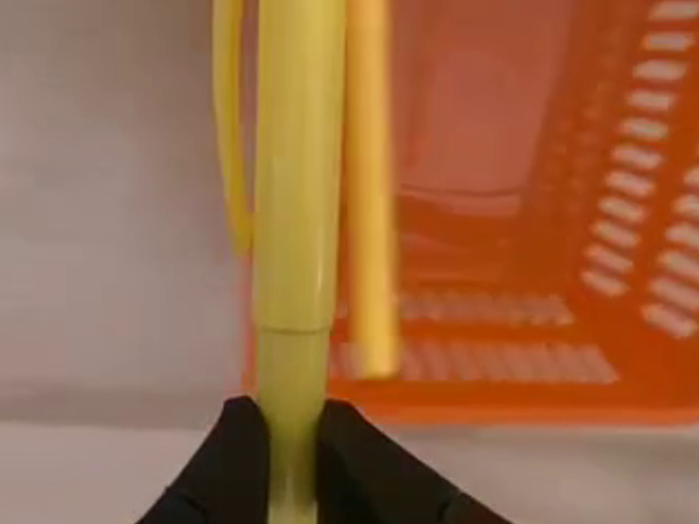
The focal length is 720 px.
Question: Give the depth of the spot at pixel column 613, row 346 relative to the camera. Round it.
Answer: About 20 cm.

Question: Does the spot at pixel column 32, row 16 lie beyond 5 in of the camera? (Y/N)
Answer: Y

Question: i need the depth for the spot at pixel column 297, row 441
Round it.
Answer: Close to 11 cm.

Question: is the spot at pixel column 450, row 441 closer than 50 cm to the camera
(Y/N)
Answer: Y

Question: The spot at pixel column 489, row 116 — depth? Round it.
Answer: I'd say 21 cm.

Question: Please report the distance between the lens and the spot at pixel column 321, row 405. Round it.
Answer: 11 cm from the camera.

